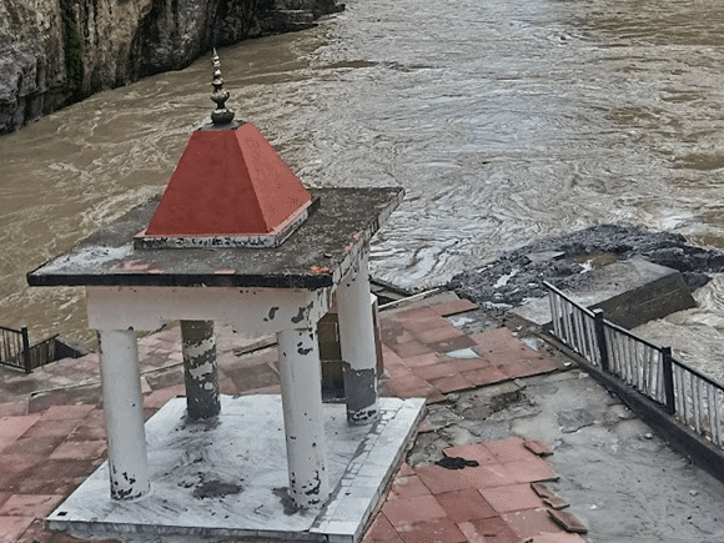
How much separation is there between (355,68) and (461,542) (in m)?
31.5

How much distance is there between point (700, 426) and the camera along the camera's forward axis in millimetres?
10221

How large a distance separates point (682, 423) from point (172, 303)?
4.06 meters

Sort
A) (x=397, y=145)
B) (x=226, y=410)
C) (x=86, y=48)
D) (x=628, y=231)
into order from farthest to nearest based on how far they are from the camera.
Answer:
(x=86, y=48)
(x=397, y=145)
(x=628, y=231)
(x=226, y=410)

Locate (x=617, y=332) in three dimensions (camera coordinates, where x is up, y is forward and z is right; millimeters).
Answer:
(-490, 11245, 2046)

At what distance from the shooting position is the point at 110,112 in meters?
34.9

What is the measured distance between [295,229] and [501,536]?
2343mm

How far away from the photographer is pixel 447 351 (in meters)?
12.4

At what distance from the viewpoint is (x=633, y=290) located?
16.1 m

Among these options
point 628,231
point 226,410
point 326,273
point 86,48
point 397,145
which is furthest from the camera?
point 86,48

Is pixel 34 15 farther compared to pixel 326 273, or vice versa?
pixel 34 15

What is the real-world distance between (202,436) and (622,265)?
26.3 ft

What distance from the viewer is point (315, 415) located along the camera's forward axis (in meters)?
8.80

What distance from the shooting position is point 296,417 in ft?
28.6

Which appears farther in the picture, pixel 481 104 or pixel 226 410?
pixel 481 104

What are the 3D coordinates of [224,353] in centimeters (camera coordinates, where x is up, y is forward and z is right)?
(-76, 1297, -127)

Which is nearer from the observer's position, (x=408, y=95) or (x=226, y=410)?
(x=226, y=410)

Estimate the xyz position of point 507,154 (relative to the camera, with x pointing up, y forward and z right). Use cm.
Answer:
(238, 2853, 295)

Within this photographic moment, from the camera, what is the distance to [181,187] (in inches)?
348

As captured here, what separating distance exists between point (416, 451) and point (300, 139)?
21441 millimetres

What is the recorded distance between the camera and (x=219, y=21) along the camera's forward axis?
43966mm

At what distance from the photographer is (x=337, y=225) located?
9192 millimetres

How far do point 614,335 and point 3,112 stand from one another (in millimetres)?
24527
